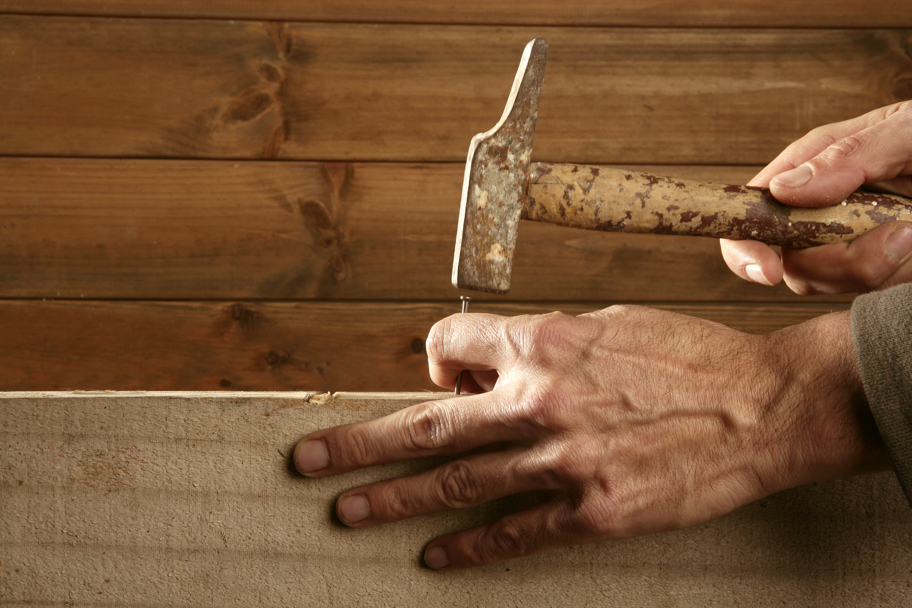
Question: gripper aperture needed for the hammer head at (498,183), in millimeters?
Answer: 23 millimetres

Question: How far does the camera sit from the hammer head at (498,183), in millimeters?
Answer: 277 millimetres

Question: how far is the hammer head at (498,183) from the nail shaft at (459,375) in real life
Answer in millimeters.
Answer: 75 millimetres

